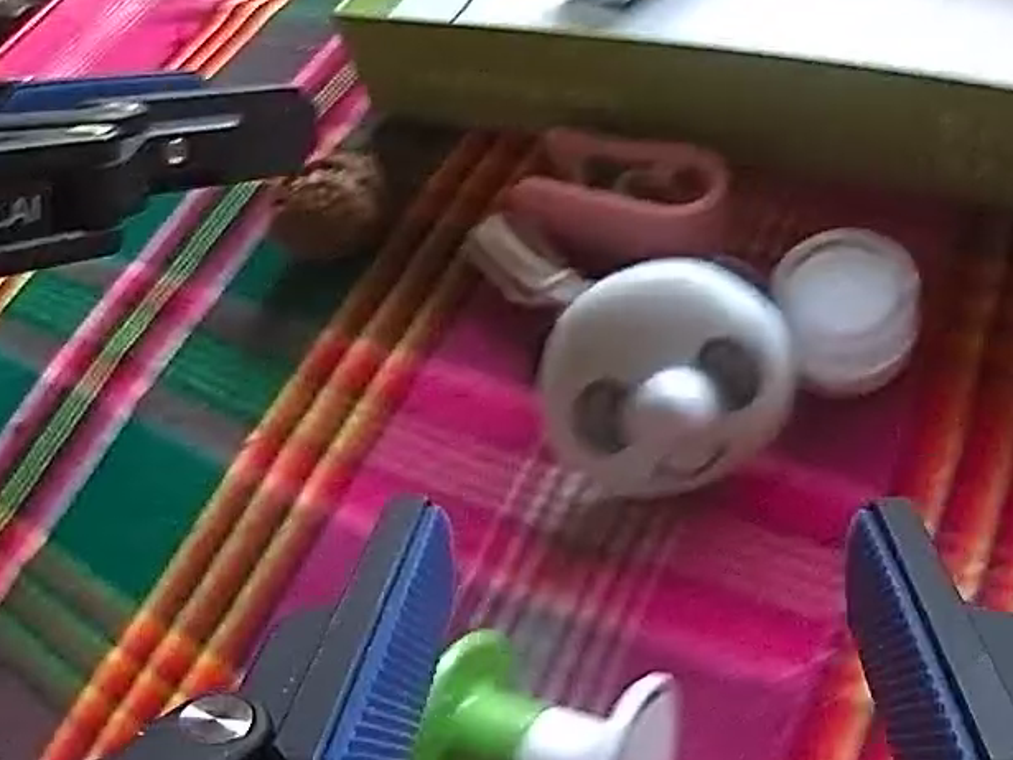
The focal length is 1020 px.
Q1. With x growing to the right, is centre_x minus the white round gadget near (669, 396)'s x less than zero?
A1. Yes

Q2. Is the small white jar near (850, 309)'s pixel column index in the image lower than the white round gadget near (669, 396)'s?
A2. No

